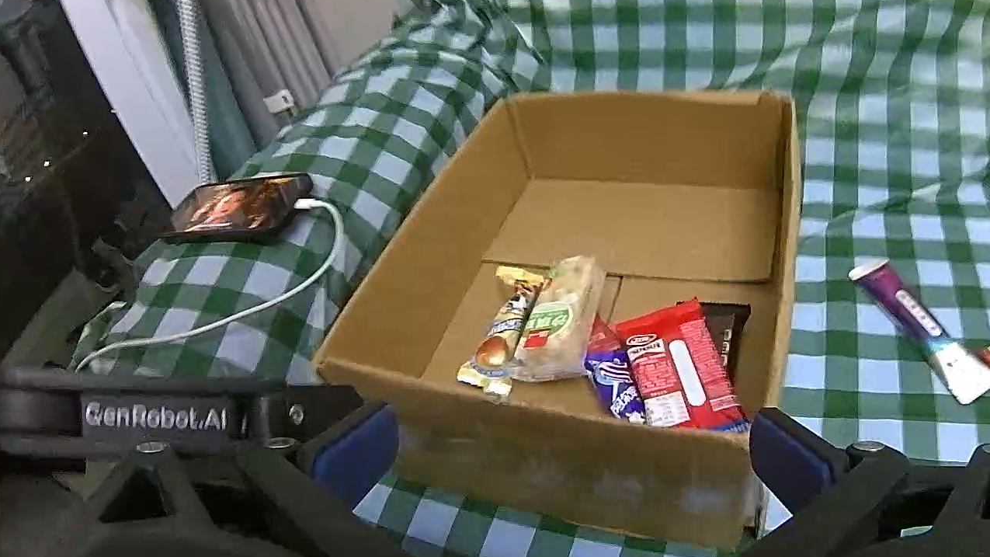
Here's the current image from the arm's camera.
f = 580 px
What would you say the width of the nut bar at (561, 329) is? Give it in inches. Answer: Looks like 1.8 inches.
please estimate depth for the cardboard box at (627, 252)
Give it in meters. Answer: The depth is 0.505 meters.
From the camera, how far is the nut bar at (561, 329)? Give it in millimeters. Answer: It's 396 millimeters away.
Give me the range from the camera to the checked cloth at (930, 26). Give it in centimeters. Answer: That's 49.4 centimeters.
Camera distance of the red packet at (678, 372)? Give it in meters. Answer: Depth: 0.367 meters.
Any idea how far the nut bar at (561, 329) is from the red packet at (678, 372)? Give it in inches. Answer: 3.3 inches
